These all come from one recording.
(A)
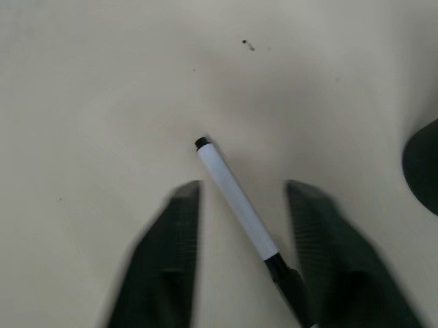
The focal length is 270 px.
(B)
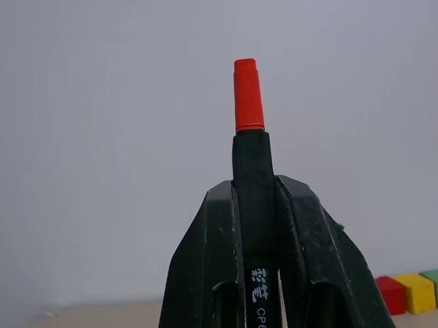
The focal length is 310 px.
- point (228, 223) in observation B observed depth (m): 0.071
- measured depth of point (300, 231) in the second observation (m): 0.068
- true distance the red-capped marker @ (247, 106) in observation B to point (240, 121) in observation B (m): 0.006
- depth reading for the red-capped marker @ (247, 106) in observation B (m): 0.108
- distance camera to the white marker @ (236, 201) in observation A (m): 0.133
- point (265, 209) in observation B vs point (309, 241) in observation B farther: point (265, 209) in observation B
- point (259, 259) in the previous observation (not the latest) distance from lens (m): 0.125
